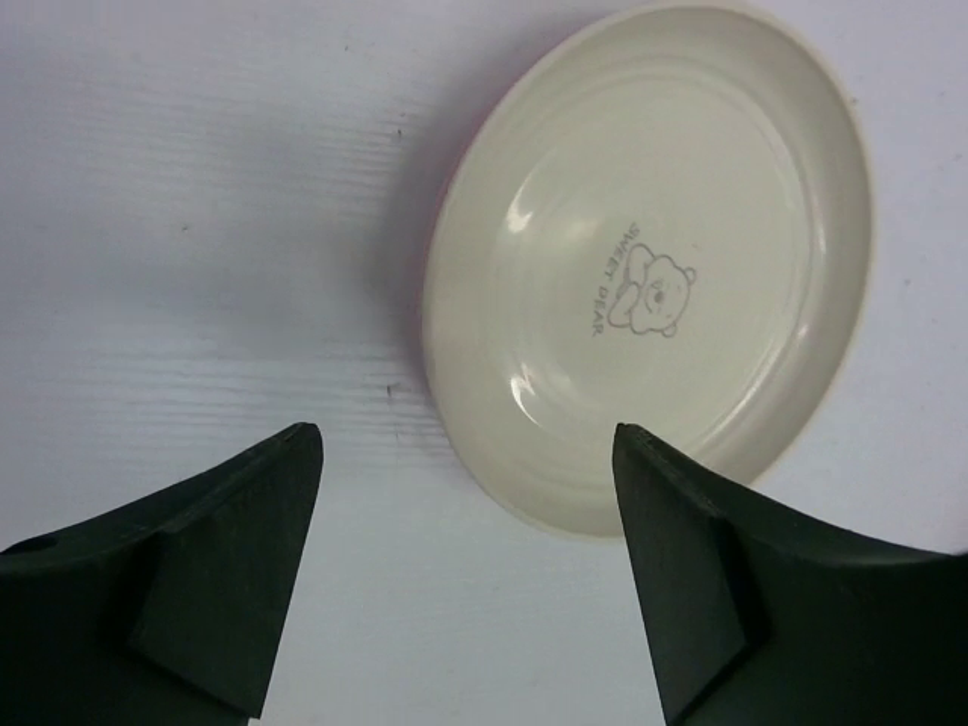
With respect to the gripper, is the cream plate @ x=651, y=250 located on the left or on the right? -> right
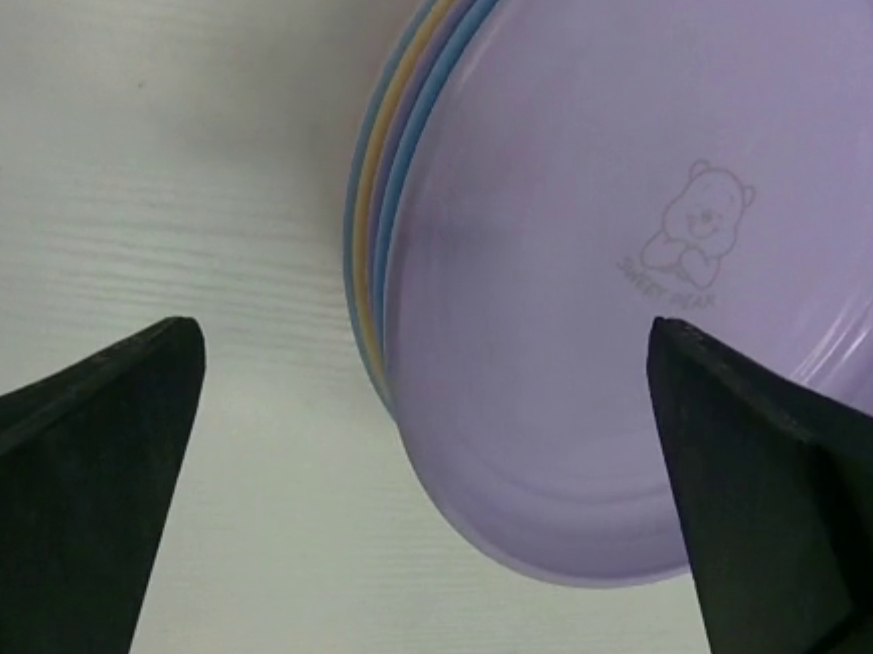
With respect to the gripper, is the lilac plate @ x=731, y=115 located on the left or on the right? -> right
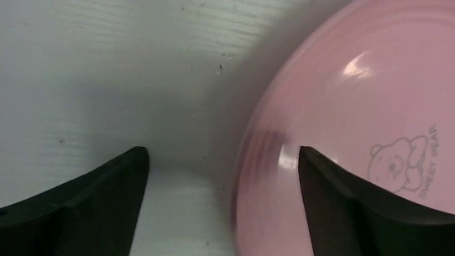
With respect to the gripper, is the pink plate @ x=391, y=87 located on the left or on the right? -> right
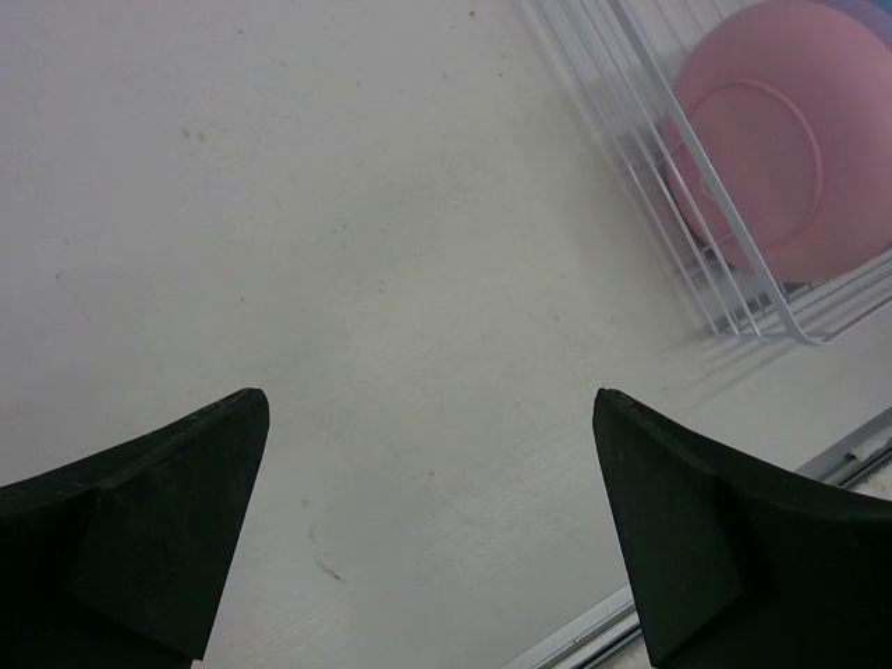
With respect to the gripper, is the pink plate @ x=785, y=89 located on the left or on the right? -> right
